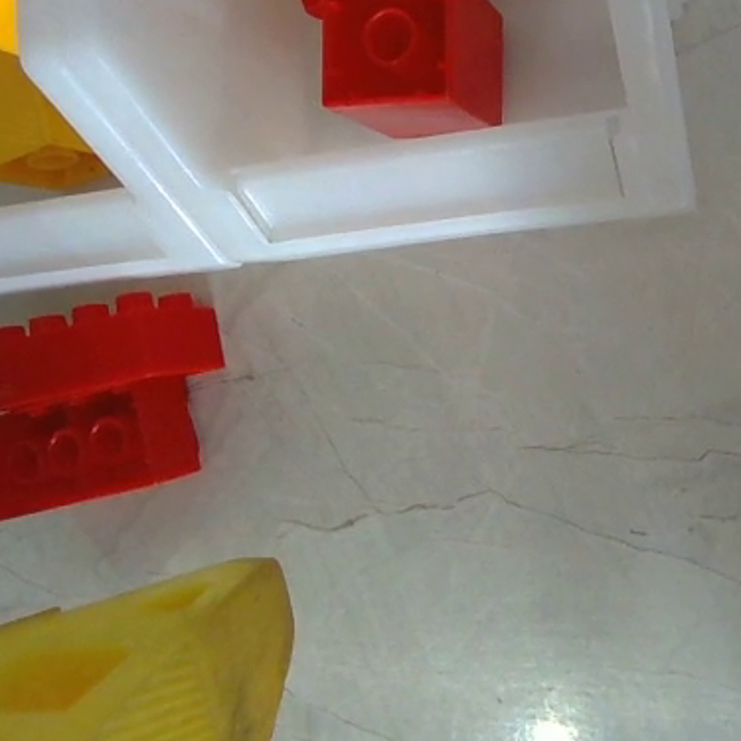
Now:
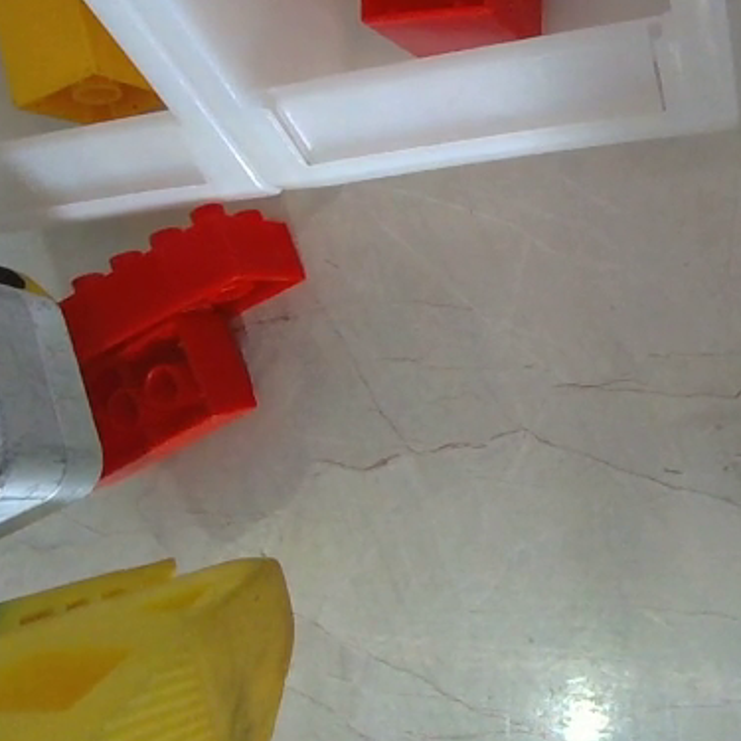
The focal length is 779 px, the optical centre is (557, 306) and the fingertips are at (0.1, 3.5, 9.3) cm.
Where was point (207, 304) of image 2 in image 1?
[168, 370]
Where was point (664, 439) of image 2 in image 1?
[631, 501]
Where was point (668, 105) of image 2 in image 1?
[627, 191]
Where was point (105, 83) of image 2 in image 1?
[62, 151]
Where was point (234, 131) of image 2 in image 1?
[193, 211]
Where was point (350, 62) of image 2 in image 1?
[312, 141]
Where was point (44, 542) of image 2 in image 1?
out of view
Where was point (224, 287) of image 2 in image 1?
[185, 355]
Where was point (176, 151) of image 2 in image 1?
[134, 227]
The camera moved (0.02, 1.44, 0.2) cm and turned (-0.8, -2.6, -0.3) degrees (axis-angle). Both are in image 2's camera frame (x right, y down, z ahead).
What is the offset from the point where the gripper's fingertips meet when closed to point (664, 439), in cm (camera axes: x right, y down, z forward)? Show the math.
Match in image 1: (631, 501)
Lens distortion: small
Without the rotation = (631, 501) rotated by (0.8, 2.6, 0.3) degrees = (666, 491)
Shift in y = 491 − 439 = 52 px
Pixels from centre = 491 − 306 = 185 px
Depth = (focal length × move down − pixels from centre × move ahead) ÷ shift = (779 × 1.44 − 185 × 0.2) ÷ 52 = (1121.76 − 37) ÷ 52 = 1084.76 ÷ 52 = 20.9 cm
Right of the camera = (x − centre x) × depth ÷ focal length = (664 − 557) × 20.9 ÷ 779 = 2.9 cm
Down from the camera = (y − centre y) × depth ÷ focal length = (439 − 306) × 20.9 ÷ 779 = 3.6 cm
Offset = (right, down, depth) − fingertips = (2.9, 3.6, 20.9) − (0.1, 3.5, 9.3) = (2.8, 0.1, 11.6) cm
Between the fingers? no
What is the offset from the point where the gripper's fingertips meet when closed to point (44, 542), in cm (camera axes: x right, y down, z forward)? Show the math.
Match in image 1: out of view, so can't triangulate
Estimated depth ≈ 27.0 cm
Right of the camera ≈ -18.0 cm
Down from the camera ≈ 8.3 cm
Offset = (right, down, depth) − fingertips = (-18.0, 8.3, 27.0) − (0.1, 3.5, 9.3) = (-18.1, 4.8, 17.7) cm
Between the fingers? no
